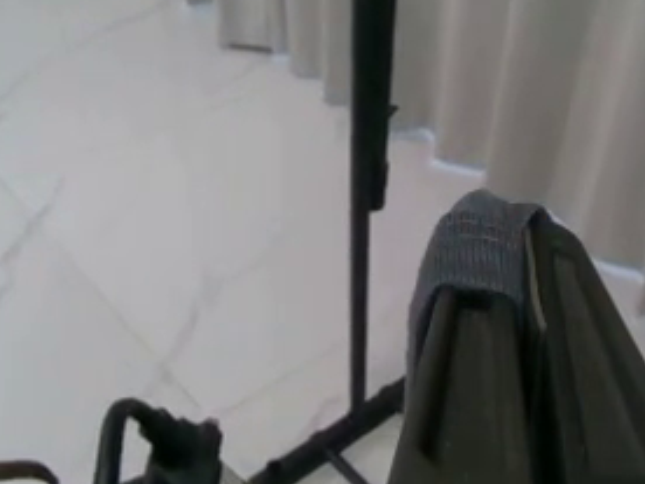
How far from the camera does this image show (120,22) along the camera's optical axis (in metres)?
2.200

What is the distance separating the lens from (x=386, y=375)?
127.9cm

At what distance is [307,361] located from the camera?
4.281ft

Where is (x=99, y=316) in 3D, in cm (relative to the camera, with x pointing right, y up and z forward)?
(-38.5, -13.1, 139.5)

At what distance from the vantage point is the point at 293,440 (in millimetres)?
1189

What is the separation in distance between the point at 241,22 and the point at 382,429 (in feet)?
4.205

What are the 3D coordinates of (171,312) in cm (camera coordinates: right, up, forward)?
(-26.3, -12.5, 140.0)

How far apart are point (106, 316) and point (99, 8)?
3.913 feet

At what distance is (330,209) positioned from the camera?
63.19 inches

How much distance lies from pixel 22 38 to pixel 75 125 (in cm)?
44.8

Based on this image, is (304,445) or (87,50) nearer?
(304,445)

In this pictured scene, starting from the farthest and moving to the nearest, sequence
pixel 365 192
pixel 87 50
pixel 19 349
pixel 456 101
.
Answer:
pixel 87 50, pixel 456 101, pixel 19 349, pixel 365 192

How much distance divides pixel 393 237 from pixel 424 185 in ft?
0.619

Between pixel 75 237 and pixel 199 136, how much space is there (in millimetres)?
393

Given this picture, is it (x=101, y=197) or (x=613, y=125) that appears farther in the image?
(x=101, y=197)

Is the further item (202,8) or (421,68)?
(202,8)

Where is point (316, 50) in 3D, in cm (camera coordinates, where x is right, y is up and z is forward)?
(-1.1, 47.8, 191.5)

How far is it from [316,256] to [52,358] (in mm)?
494

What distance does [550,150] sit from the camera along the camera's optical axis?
146.9cm

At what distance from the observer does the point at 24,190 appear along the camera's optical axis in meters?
1.663

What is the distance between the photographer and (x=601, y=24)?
4.086ft

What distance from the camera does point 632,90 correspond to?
123.7 centimetres

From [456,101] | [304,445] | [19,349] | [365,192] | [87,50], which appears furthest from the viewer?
[87,50]
